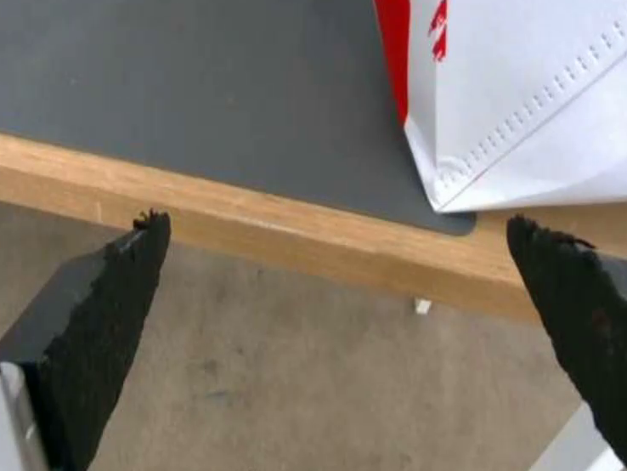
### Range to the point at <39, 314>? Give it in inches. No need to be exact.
3

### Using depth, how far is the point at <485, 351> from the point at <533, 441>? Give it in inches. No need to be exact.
8

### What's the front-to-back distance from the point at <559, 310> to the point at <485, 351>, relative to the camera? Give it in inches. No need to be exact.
44

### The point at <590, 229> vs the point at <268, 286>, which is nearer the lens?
point at <590, 229>

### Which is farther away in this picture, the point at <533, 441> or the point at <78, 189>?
point at <533, 441>

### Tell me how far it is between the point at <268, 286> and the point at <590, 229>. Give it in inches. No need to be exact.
40

